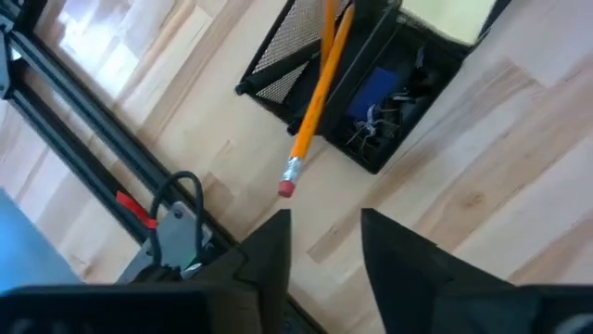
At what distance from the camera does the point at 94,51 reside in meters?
0.331

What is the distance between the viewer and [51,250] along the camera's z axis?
1.242ft

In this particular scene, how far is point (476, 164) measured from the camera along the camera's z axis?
24.4 cm

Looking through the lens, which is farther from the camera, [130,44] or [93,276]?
[93,276]

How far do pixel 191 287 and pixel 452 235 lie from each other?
264 mm

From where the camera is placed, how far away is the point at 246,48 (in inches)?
11.26

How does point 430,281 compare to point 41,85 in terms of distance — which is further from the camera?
point 41,85

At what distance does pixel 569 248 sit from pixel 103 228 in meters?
0.459

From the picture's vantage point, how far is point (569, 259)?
233 millimetres

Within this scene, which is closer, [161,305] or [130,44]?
[161,305]

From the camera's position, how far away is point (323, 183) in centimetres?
27.8

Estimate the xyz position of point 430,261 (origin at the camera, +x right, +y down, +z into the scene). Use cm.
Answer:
(2.9, 2.1, 6.7)

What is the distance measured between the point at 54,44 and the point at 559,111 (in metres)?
0.508

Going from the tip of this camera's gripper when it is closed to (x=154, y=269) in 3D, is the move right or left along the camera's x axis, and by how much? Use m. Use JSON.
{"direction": "left", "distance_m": 0.119}

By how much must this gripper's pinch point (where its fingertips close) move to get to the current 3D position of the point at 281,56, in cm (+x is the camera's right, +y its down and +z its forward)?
(-2.2, -9.3, 8.6)

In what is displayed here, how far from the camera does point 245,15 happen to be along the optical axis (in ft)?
0.928

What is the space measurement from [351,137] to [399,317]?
7.23 inches

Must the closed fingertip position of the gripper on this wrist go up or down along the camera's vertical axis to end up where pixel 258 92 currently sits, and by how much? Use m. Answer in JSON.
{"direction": "up", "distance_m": 0.067}

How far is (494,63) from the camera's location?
23.5 centimetres

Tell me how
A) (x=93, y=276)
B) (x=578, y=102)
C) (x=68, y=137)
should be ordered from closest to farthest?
1. (x=578, y=102)
2. (x=68, y=137)
3. (x=93, y=276)

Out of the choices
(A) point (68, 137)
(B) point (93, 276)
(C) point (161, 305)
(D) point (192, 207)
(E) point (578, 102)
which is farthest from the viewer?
(B) point (93, 276)

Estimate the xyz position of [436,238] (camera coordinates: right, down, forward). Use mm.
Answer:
(119, 60, 257)

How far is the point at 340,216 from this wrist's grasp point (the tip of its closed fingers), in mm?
172

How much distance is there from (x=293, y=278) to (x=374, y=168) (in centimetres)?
13.8

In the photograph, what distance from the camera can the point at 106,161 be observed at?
1.102ft

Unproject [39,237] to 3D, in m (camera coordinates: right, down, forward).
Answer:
(-0.335, 0.087, 0.382)

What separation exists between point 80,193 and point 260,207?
23.2 cm
